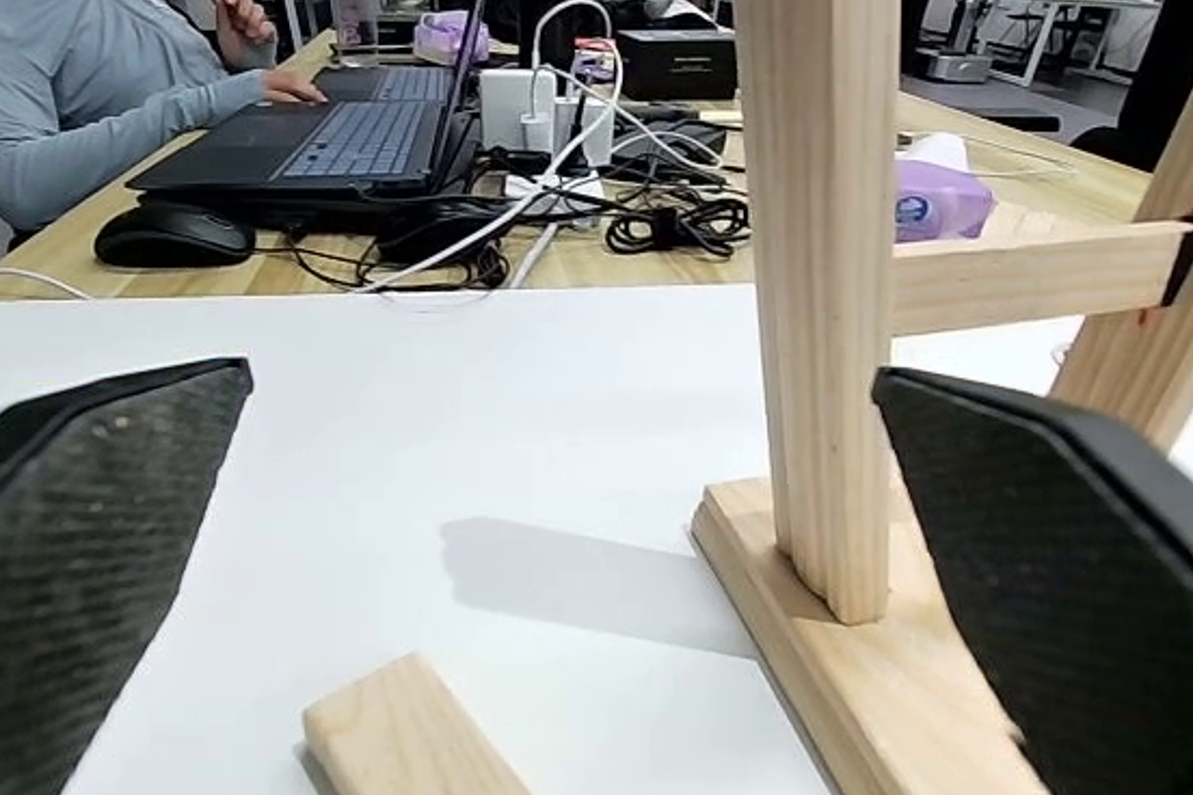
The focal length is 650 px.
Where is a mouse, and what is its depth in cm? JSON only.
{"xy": [173, 236], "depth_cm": 49.6}
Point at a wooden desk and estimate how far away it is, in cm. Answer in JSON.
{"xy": [612, 266], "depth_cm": 53.9}
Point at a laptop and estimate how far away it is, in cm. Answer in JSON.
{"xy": [318, 147], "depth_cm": 68.0}
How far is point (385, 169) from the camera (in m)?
0.606
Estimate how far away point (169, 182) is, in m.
0.568
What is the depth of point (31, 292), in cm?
46.9
